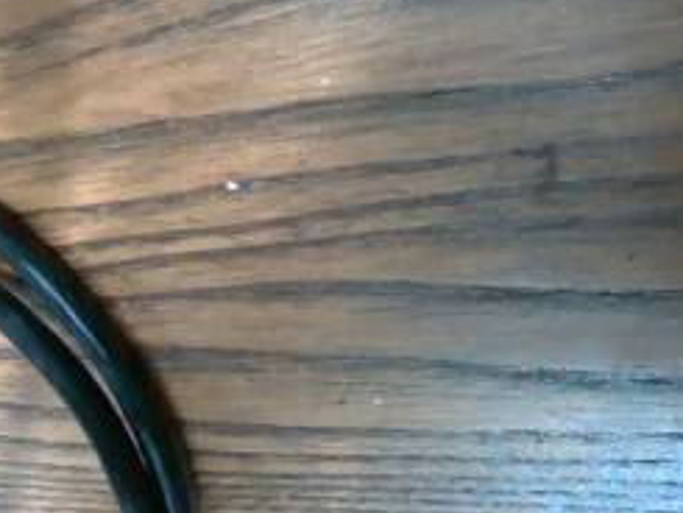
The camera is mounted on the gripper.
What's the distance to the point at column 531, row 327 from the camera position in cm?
10.0 cm
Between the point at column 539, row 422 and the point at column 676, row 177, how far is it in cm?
3.2 cm
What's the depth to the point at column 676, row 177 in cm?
8.9 cm
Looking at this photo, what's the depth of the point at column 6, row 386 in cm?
13.6 cm
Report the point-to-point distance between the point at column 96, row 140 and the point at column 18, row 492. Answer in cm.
6.5 cm
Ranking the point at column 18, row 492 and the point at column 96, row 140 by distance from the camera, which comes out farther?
the point at column 18, row 492
